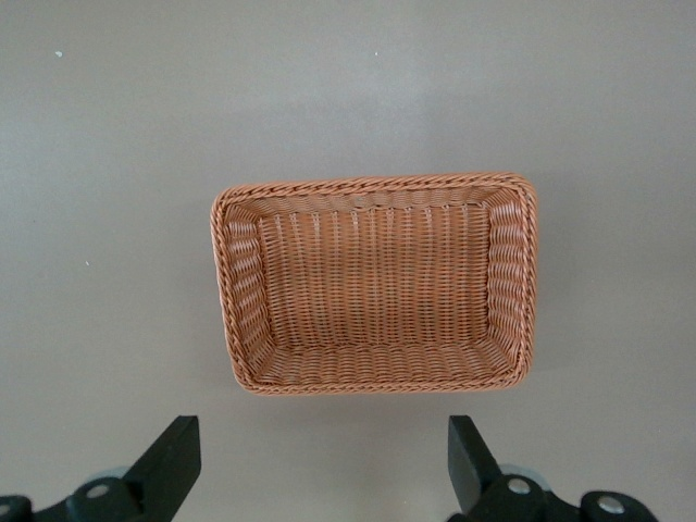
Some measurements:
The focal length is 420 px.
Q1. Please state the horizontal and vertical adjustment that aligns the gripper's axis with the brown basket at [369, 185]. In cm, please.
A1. right 3 cm; up 12 cm

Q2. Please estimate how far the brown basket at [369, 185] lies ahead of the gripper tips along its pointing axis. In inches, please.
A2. approximately 11 in

